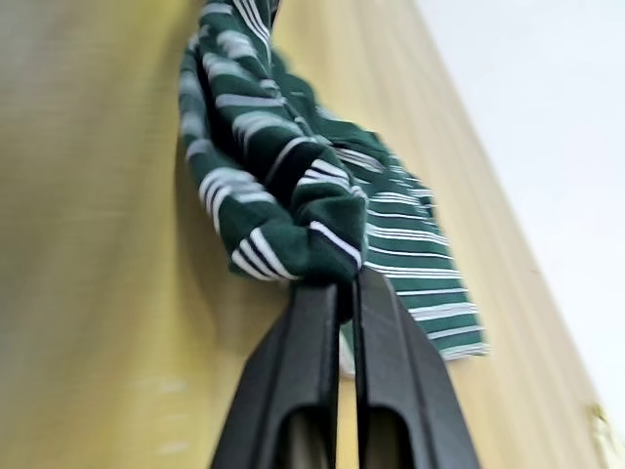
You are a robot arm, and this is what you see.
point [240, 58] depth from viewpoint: 0.158 metres
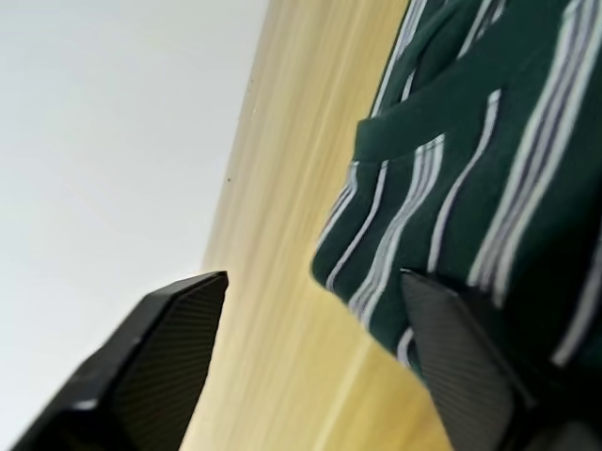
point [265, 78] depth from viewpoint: 0.384 metres
